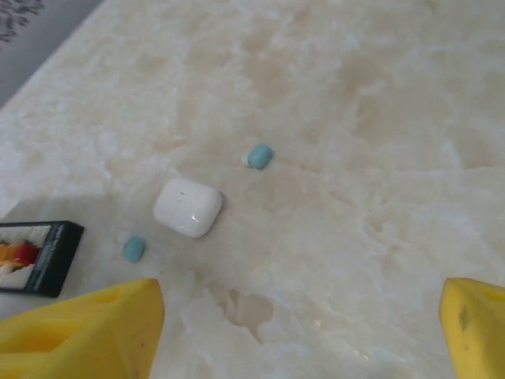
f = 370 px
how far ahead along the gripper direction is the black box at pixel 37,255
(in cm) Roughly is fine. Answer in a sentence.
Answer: The remaining forward travel before the fingers are even with the black box at pixel 37,255 is 20cm.
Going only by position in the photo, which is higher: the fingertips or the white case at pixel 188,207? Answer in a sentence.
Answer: The white case at pixel 188,207 is higher in the photo.
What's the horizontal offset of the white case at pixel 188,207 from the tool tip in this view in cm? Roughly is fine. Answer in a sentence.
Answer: Relative to the jaws, the side-to-side position of the white case at pixel 188,207 is 9cm left.
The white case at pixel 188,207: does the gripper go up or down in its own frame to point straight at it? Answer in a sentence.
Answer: For pointing at the white case at pixel 188,207, the required vertical shift in the gripper frame is down.
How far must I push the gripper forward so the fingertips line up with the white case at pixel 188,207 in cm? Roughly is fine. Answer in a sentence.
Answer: For the fingertips to be even with the white case at pixel 188,207, the arm must advance 18cm.
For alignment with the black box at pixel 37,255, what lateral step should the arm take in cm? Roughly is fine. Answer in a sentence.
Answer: Lining my fingers up with the black box at pixel 37,255 takes a sideways move of 24cm left.
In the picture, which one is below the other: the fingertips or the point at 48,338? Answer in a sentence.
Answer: In the picture, the point at 48,338 is below the fingertips.
